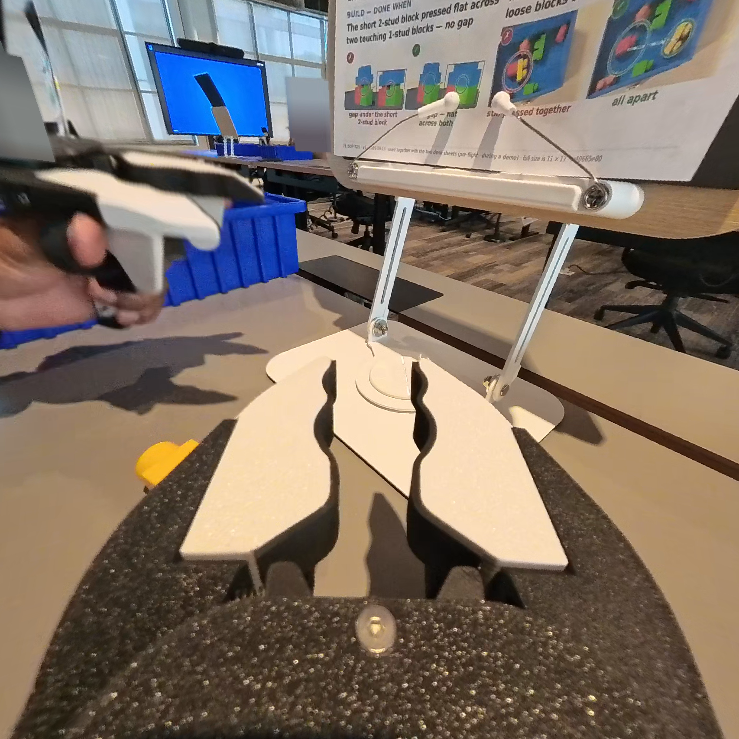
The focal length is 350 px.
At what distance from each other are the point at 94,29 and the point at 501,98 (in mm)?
7107

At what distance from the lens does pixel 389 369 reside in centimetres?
30.7

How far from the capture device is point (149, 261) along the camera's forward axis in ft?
0.670

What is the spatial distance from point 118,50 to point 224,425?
725.2cm

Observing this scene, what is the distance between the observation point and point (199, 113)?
4.837m

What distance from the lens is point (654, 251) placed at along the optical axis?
1.392 metres

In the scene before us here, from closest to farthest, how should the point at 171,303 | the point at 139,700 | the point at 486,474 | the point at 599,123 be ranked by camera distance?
1. the point at 139,700
2. the point at 486,474
3. the point at 599,123
4. the point at 171,303

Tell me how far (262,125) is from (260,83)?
499mm

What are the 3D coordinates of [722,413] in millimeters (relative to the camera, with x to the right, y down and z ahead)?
(289, 37, 281)

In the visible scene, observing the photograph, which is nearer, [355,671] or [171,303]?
[355,671]

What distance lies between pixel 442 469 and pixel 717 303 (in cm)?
349.6

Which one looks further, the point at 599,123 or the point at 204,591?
the point at 599,123

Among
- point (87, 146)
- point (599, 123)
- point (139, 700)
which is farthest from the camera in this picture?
point (87, 146)

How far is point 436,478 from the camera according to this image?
7.8cm

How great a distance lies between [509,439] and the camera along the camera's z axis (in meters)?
0.089

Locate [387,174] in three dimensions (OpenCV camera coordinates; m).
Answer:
(0.013, -0.144, 0.268)

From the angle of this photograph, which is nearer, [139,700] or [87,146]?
[139,700]

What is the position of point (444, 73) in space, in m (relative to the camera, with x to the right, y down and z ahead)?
(0.050, -0.194, 0.239)

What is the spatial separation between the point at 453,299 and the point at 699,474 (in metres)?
0.318

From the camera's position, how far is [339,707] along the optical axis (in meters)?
0.041

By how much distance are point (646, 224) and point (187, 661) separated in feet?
0.769

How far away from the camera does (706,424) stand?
10.58 inches

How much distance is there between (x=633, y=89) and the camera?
0.514 feet
